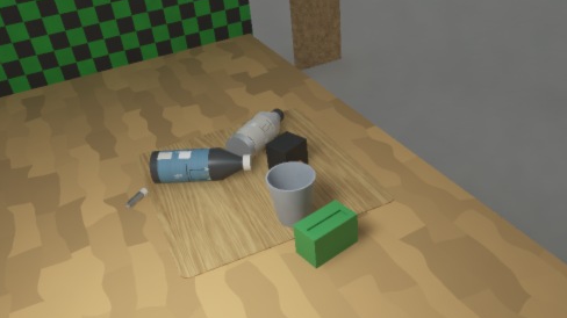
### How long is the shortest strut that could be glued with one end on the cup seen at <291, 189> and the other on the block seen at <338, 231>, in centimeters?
3.0

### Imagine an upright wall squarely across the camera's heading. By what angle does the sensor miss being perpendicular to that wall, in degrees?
56

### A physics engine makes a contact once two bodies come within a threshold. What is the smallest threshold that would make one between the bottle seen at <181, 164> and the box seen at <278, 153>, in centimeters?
2.9

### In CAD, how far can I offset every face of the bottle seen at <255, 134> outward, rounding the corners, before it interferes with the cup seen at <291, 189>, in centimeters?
14.2

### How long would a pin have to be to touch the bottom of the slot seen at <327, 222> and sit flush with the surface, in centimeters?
0.4

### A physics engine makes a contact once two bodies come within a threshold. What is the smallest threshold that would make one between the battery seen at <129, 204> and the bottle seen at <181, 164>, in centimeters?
1.9

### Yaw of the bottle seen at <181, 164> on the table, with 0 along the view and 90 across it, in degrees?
84

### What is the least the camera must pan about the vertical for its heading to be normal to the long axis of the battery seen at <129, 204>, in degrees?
63

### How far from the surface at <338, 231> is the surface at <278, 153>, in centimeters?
23.4

